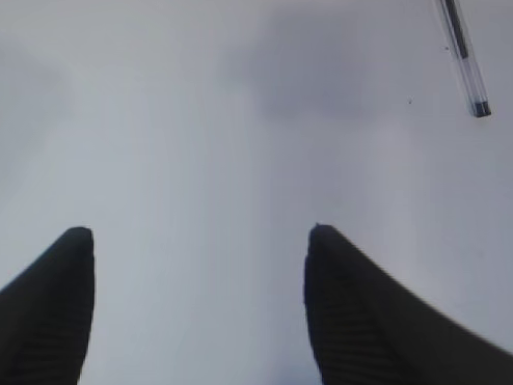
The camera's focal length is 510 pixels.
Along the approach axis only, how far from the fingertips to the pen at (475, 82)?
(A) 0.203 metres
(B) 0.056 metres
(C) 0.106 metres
A

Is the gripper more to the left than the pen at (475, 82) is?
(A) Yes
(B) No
A

